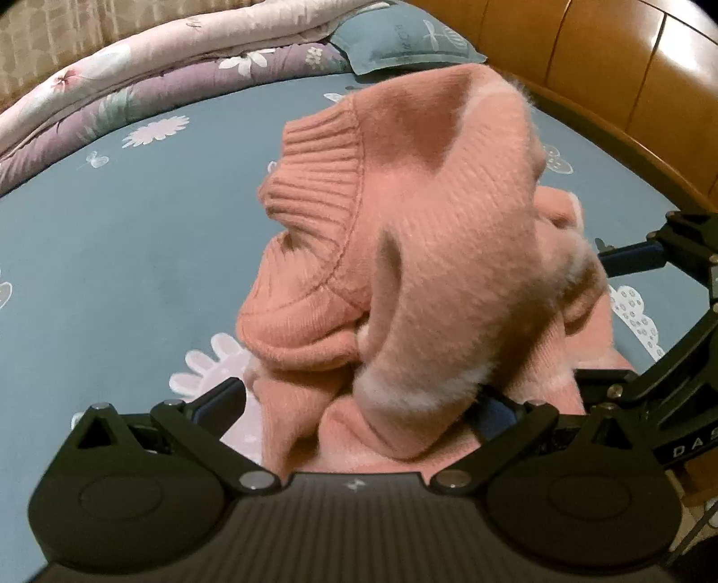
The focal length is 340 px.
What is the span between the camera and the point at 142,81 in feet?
1.766

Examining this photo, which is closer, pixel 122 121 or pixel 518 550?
pixel 518 550

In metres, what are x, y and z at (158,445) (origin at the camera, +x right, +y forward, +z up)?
(-0.059, 0.080, -0.043)

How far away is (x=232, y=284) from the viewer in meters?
0.290

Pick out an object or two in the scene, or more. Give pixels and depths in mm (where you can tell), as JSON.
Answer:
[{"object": "blue flowered bed", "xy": [112, 268], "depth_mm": 298}, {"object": "salmon-pink knitted sweater", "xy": [430, 250]}]

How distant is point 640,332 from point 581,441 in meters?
0.333

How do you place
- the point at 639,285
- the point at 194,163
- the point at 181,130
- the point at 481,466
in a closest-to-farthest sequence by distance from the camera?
the point at 481,466 < the point at 639,285 < the point at 194,163 < the point at 181,130

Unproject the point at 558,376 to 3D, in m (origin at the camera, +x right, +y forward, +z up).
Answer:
(0.075, 0.104, -0.028)

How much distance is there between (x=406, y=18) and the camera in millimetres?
647

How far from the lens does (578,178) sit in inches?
18.18

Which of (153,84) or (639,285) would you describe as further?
(153,84)

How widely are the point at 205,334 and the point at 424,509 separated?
0.248 m

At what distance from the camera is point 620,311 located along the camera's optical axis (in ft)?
0.943

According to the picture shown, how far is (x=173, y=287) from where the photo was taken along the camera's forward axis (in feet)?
0.939

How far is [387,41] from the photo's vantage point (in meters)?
0.636

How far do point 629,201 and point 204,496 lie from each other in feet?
2.312

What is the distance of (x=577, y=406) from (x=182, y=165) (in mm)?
541

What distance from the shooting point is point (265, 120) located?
20.64 inches
